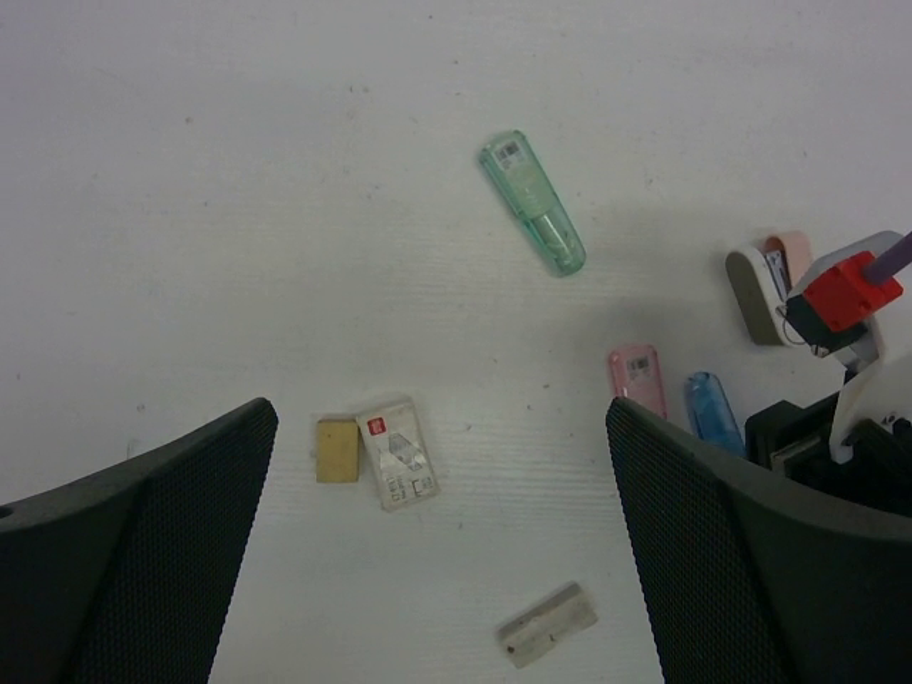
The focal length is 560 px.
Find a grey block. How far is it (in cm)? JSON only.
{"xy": [549, 624], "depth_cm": 31.0}
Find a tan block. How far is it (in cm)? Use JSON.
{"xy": [338, 449], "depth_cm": 29.2}
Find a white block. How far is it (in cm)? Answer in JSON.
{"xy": [396, 453], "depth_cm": 29.2}
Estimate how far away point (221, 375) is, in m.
0.295
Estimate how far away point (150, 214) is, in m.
0.290
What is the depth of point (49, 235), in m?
0.284
